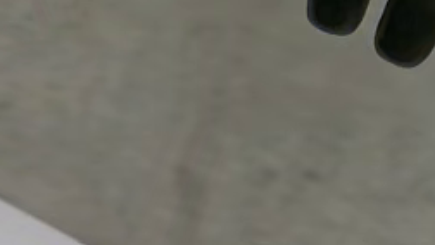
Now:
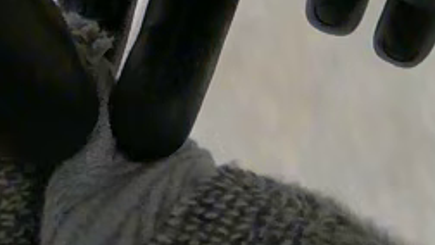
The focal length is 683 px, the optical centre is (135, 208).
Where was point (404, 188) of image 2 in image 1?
[84, 31]
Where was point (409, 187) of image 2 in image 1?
[88, 29]
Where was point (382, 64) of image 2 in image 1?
out of view
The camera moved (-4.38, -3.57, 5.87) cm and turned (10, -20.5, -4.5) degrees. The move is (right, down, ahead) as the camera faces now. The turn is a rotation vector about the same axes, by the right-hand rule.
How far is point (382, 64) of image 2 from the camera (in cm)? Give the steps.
Same point in image 1: out of view, so can't triangulate
Depth ~ 68.6 cm
